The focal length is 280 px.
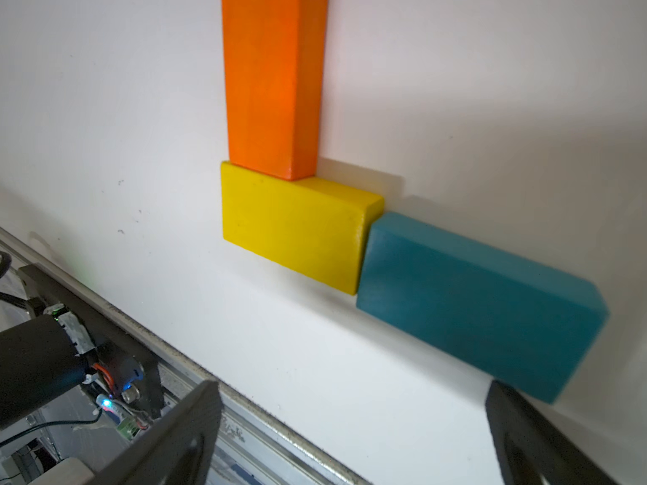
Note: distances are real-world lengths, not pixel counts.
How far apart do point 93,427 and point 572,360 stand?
47.5 cm

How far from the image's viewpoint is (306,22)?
79mm

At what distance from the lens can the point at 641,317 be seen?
0.218 ft

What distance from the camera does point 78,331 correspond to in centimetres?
25.3

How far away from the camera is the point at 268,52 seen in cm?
8.4

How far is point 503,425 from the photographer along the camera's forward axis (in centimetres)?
8.2

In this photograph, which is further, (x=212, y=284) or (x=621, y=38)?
(x=212, y=284)

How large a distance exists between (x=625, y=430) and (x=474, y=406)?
4.0cm

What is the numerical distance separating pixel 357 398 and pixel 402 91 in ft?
0.38

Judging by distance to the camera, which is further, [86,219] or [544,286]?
[86,219]

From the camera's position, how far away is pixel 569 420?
0.08 meters

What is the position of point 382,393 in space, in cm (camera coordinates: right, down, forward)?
(2.5, 5.9, 11.6)

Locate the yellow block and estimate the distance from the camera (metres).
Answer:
[296, 222], 0.097 metres

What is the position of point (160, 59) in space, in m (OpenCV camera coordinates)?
(-0.067, -0.071, 0.124)

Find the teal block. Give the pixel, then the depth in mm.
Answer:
(479, 307), 73 mm

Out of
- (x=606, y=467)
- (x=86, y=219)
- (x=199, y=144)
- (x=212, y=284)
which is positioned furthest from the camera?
(x=86, y=219)

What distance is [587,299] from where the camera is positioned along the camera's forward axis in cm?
6.2

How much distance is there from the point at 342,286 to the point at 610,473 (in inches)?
3.88

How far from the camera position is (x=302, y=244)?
0.10 m
